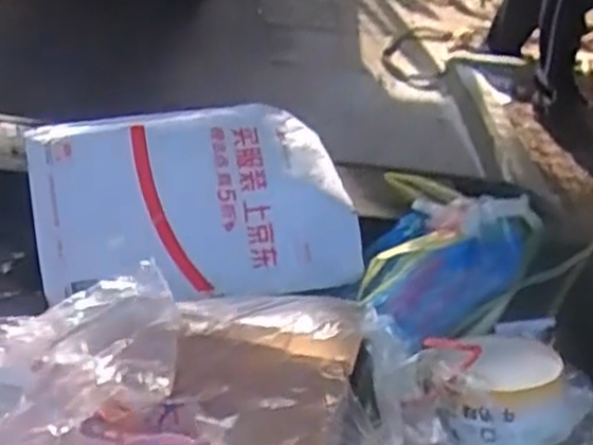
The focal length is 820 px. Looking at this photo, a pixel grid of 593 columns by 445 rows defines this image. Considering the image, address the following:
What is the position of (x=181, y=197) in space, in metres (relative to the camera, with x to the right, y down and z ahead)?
(-0.154, -0.033, 1.089)

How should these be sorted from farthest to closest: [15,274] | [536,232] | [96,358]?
[536,232]
[15,274]
[96,358]

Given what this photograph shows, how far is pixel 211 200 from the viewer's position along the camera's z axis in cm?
109.7

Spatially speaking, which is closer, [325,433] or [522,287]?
[325,433]

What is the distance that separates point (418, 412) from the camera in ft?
3.051

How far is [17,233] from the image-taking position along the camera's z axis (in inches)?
43.30

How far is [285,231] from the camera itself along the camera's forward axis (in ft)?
3.676

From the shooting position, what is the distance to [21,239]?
3.608 ft

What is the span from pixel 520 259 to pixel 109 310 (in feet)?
1.795

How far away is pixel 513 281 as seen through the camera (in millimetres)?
1100

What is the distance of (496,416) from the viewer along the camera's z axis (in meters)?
0.921

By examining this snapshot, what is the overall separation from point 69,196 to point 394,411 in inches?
19.51

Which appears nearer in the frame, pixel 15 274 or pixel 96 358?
pixel 96 358

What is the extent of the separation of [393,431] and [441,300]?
8.18 inches

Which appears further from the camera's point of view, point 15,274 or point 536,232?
point 536,232

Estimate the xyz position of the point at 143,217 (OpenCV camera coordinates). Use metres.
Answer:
(-0.194, -0.006, 1.029)

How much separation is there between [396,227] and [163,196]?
31.2 centimetres

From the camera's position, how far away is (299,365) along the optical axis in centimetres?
89.9

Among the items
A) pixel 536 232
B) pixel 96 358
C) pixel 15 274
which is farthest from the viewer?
pixel 536 232

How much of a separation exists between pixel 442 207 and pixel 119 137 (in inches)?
17.06

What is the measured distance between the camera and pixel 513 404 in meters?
0.922

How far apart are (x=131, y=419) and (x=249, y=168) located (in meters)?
0.395

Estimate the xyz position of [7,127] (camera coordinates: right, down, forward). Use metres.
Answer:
(-0.414, -0.137, 1.137)
